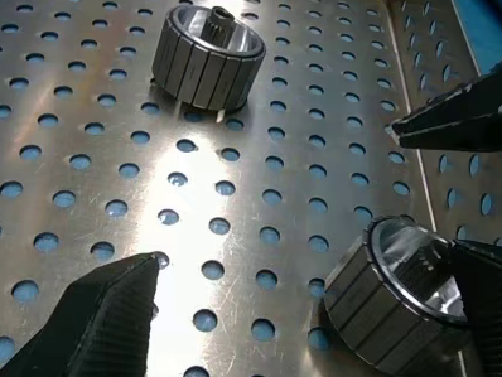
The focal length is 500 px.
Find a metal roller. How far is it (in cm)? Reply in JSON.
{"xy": [210, 54], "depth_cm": 17.2}
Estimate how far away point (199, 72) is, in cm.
17.7
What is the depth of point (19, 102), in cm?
18.2
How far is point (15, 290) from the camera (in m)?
0.138
